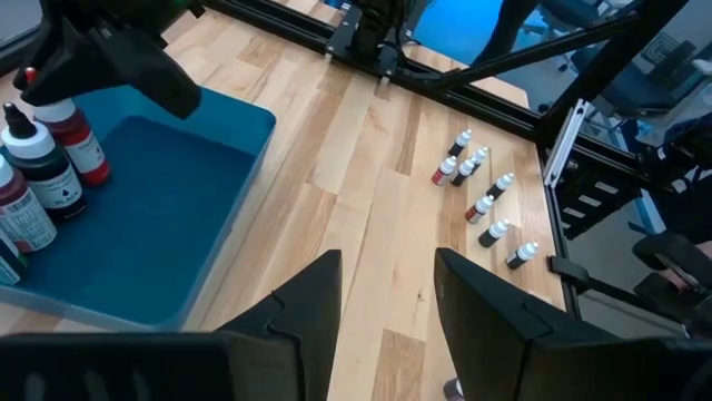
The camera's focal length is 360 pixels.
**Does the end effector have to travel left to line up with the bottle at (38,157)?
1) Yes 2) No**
1) Yes

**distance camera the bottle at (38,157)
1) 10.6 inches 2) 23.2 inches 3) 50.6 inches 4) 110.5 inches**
1) 10.6 inches

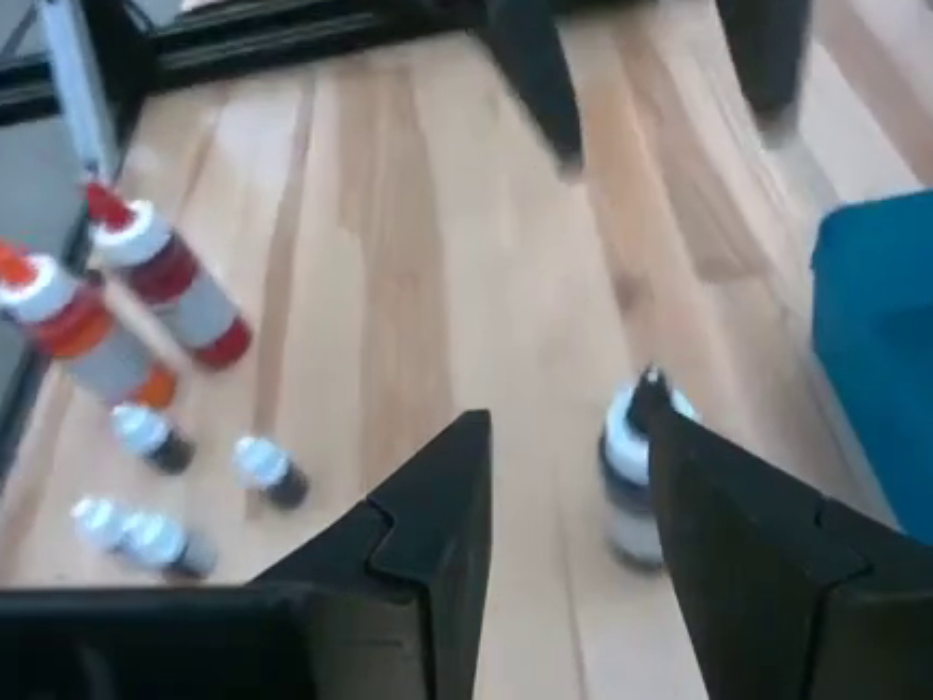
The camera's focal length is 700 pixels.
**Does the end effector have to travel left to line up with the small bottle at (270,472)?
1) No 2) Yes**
2) Yes

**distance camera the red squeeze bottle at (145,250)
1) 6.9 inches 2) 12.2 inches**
2) 12.2 inches

